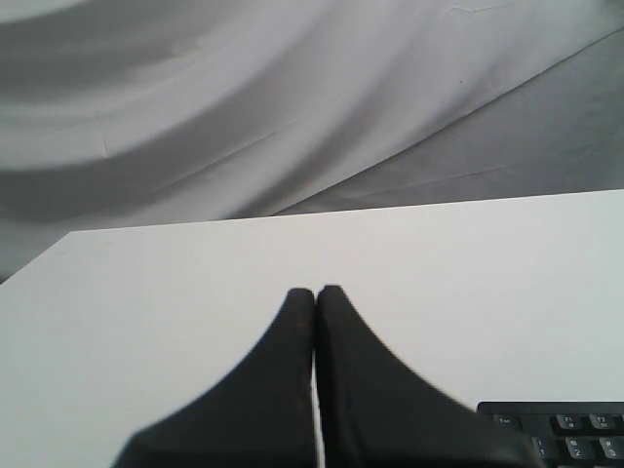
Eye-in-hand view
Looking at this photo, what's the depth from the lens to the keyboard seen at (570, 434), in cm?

Approximately 28.2 centimetres.

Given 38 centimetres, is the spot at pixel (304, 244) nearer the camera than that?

no

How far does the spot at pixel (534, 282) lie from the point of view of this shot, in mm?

Maybe 457 millimetres.

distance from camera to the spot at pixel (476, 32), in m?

The depth is 1.030 metres.

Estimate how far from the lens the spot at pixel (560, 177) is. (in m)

Depth: 1.152 metres.

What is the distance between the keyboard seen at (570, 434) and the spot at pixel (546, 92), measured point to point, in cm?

About 95.5 centimetres apart.

